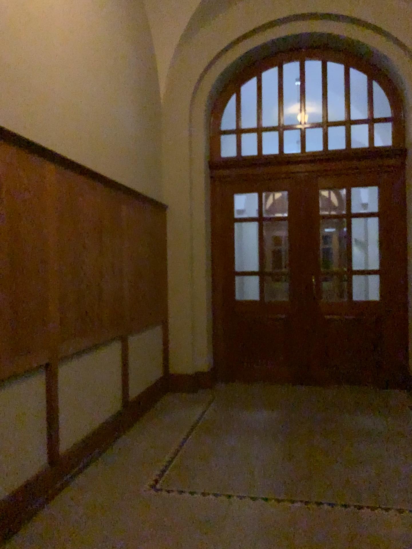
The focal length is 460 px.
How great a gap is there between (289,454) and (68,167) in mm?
2730

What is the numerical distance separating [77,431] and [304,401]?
8.52 ft

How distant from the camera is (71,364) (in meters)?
3.30

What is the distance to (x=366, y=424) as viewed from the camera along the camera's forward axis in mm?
4234

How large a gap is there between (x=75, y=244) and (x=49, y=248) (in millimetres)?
367

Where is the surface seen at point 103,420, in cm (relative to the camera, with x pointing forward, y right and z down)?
(381, -84, 126)

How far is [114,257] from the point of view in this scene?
13.3ft

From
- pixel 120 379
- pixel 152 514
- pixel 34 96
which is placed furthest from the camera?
pixel 120 379

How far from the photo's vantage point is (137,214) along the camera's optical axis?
4.63 metres

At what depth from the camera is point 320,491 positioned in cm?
300

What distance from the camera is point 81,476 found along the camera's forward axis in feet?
10.6

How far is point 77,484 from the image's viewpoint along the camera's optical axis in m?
3.10

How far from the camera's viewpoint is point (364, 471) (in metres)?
3.27

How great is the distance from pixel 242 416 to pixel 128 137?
9.74ft

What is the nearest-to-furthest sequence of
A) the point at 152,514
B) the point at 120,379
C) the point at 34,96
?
1. the point at 152,514
2. the point at 34,96
3. the point at 120,379

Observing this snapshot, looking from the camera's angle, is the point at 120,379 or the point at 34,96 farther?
the point at 120,379

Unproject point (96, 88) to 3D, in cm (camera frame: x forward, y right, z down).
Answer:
(383, -90, -150)

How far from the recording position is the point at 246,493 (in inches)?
117

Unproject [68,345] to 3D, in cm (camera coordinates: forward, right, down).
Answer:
(324, -96, 54)

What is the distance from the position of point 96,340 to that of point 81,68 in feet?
7.00

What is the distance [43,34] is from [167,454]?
3128 millimetres
